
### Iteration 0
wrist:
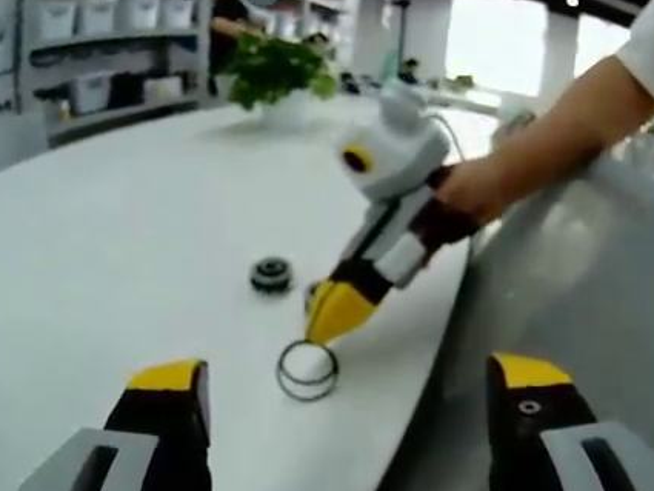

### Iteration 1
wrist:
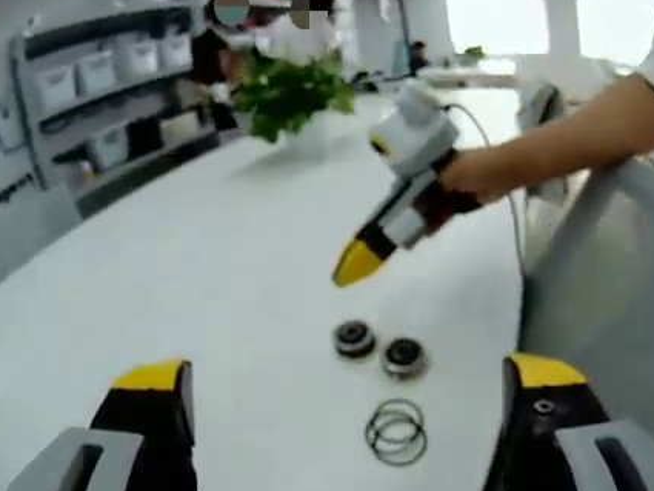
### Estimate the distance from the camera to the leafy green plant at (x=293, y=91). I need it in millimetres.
794 mm

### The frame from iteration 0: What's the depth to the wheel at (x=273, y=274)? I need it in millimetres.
308 mm

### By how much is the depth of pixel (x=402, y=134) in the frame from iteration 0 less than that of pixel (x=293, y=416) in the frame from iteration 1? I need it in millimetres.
55 mm

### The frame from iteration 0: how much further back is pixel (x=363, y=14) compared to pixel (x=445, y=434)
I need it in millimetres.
4246 mm

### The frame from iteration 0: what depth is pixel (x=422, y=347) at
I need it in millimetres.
258 mm

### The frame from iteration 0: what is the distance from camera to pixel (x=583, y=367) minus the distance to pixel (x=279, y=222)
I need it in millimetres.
-301 mm

